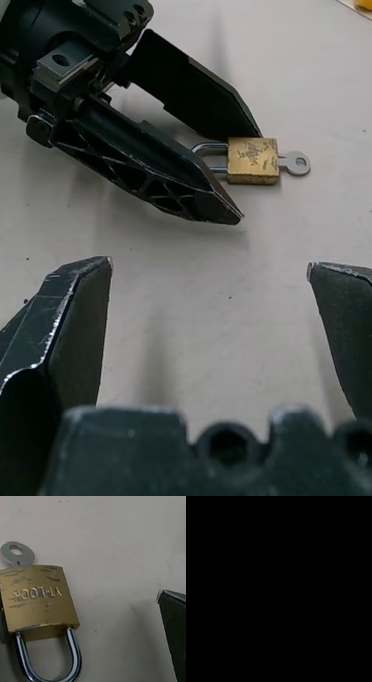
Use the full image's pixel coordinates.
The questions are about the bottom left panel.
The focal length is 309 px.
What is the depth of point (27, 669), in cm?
8.9
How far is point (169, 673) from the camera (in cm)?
10.0
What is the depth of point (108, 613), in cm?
10.9
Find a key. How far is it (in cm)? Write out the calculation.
Location: (17, 555)
Endpoints: (1, 553), (33, 553)
Apparent size = 33 − 1 = 32 px
Real size ≈ 1.2 cm
Distance from the camera = focal length × real size / apparent size = 309 × 1.2 / 32 = 11.6 cm
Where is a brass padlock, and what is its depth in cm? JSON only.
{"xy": [37, 598], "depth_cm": 9.6}
